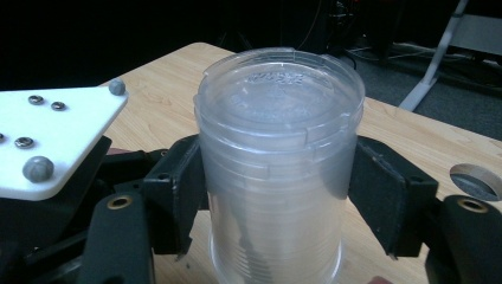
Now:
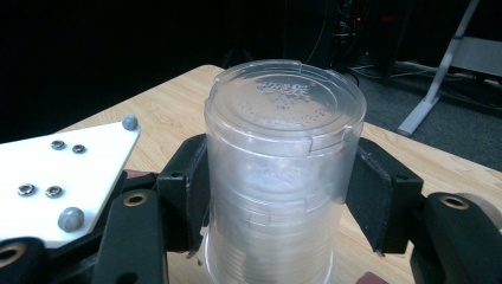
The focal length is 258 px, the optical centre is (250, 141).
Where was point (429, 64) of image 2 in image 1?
[427, 45]
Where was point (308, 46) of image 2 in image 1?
[304, 28]
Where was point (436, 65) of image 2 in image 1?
[434, 46]
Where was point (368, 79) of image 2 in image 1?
[366, 62]
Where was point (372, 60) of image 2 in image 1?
[369, 42]
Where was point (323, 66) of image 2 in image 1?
[319, 50]
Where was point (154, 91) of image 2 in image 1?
[142, 70]
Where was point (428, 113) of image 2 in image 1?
[425, 94]
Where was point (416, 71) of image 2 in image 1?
[413, 52]
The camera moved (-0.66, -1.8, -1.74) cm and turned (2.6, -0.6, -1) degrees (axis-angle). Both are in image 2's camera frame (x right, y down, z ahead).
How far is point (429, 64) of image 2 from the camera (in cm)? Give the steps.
Same point in image 1: (427, 45)
Lens distortion: small
Corrected for the turn = (427, 45) rotated by (-2.6, 0.6, 1) degrees = (430, 61)
Parallax in y = 61 − 64 = -3 px, too small to triangulate
Estimated depth ≈ 175.5 cm
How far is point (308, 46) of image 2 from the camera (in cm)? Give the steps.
Same point in image 1: (304, 28)
Lens distortion: small
Corrected for the turn = (304, 28) rotated by (-2.6, 0.6, 1) degrees = (308, 42)
Parallax in y = 42 − 46 = -4 px, too small to triangulate
Estimated depth ≈ 147.8 cm
